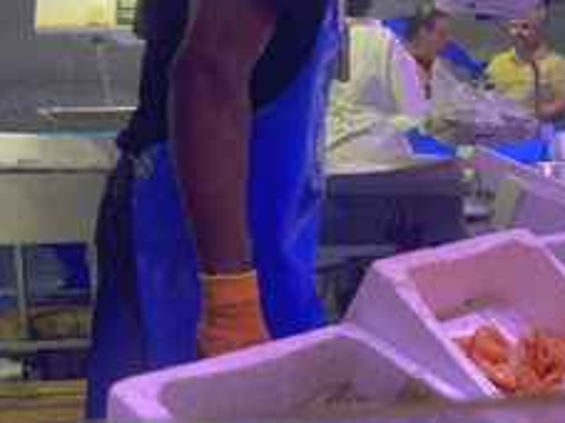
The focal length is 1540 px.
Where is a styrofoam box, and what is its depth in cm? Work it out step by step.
Position in the image: (277, 379)
Edge pixels: (108, 399), (459, 391)
Apparent size = √((459 − 108)² + (399 − 391)²) = 351 px
Real size ≈ 36.0 cm
Distance from the camera = focal length × real size ÷ apparent size = 1540 × 36.0 ÷ 351 = 157.9 cm
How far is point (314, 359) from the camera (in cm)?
160.5
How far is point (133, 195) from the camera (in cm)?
181.7
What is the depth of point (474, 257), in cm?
173.7
